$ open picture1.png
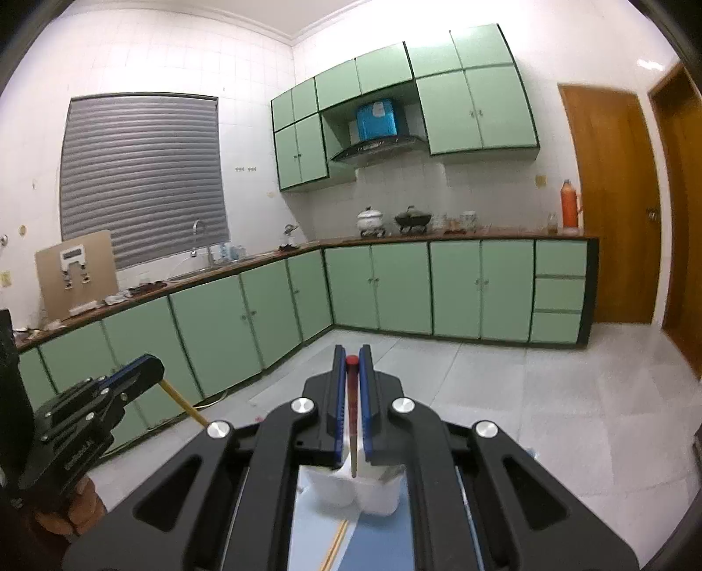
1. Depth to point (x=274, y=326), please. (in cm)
Approx. 186 cm.
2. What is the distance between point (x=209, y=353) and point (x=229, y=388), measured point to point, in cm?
Approx. 34 cm.
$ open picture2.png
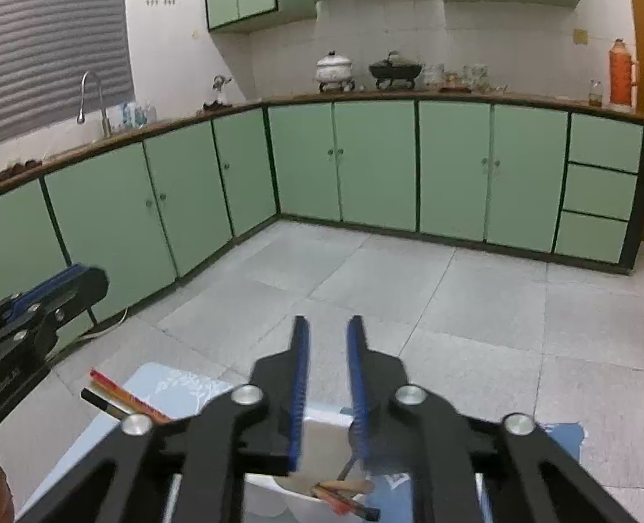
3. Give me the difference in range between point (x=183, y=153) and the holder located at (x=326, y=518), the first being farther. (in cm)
Approx. 134 cm.
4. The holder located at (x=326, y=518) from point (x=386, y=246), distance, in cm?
Approx. 171 cm.
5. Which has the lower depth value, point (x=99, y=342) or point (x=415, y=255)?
Point (x=99, y=342).
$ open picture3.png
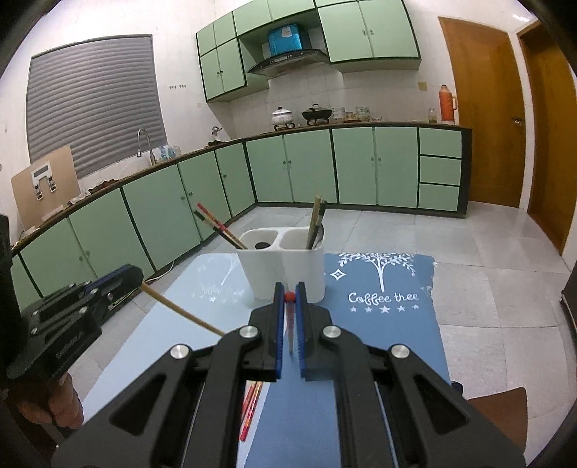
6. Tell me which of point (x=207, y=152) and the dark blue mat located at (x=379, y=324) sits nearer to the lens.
The dark blue mat located at (x=379, y=324).
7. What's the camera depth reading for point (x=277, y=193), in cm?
Approx. 229 cm.
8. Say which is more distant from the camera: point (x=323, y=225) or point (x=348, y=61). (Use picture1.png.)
Point (x=323, y=225).
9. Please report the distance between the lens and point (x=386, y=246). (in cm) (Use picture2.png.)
Approx. 188 cm.
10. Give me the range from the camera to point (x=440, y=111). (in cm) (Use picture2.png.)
Approx. 150 cm.
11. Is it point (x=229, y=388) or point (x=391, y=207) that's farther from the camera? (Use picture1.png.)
Point (x=391, y=207).
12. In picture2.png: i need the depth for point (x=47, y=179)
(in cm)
Approx. 105 cm.
